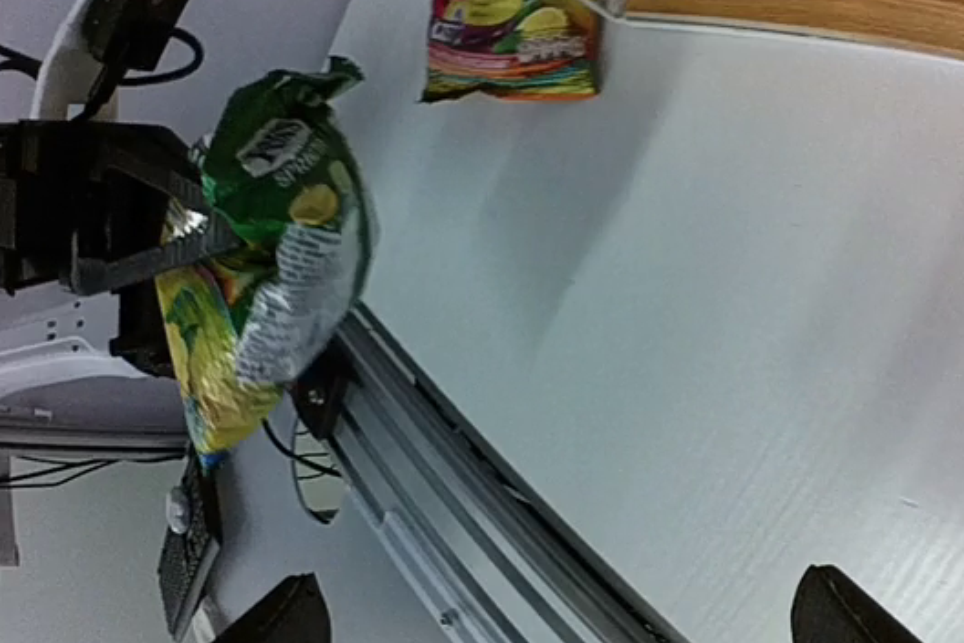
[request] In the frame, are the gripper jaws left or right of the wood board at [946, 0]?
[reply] left
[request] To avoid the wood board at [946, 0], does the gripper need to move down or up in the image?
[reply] down
